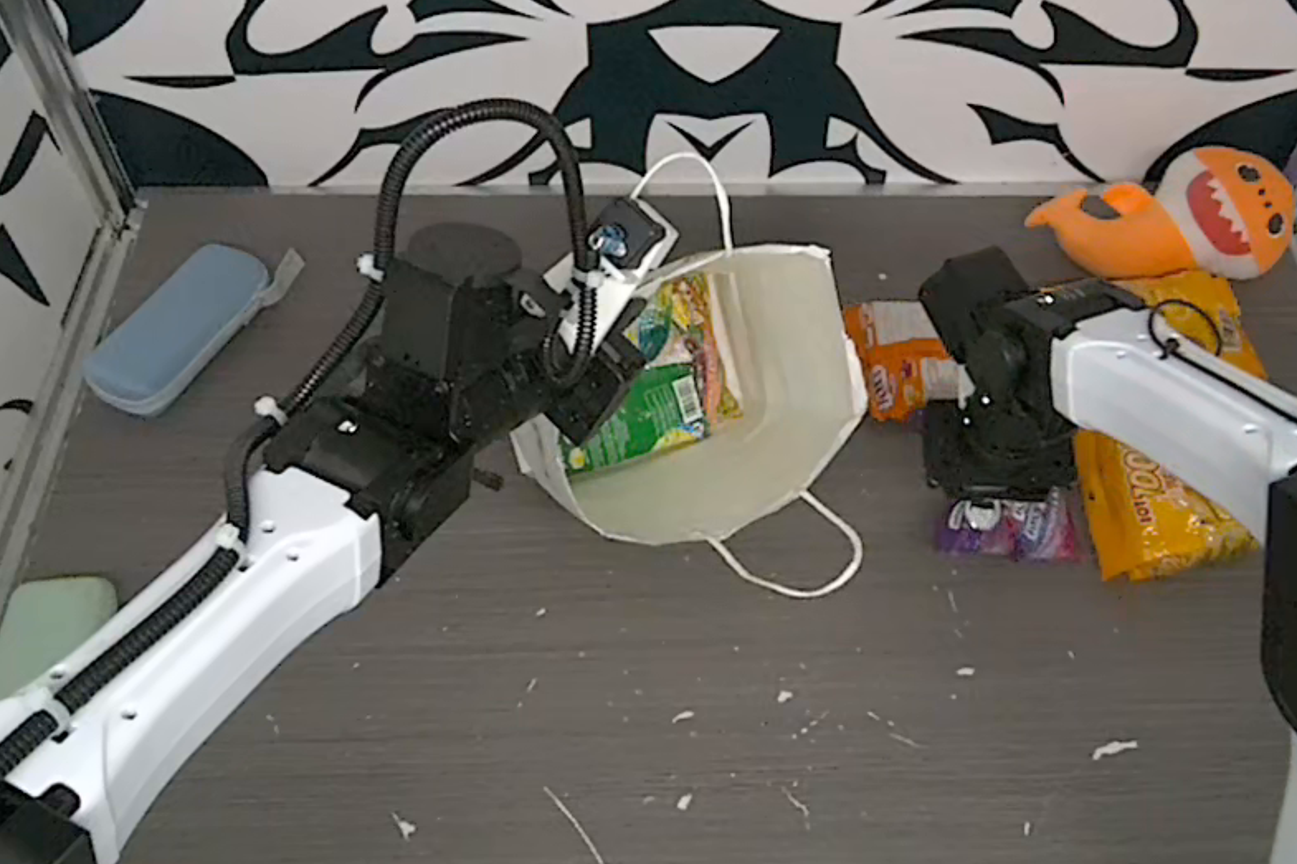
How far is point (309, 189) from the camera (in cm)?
128.4
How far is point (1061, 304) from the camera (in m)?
0.721
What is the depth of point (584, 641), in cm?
94.0
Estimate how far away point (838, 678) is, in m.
0.922
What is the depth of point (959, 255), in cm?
81.4
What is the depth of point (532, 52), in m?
1.158
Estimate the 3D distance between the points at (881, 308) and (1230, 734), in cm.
43.3
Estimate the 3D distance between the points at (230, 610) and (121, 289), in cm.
78.5
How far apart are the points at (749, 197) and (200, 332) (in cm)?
52.9
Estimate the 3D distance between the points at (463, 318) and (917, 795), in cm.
50.6
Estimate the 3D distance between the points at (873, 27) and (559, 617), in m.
0.595
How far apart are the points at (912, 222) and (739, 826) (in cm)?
63.3
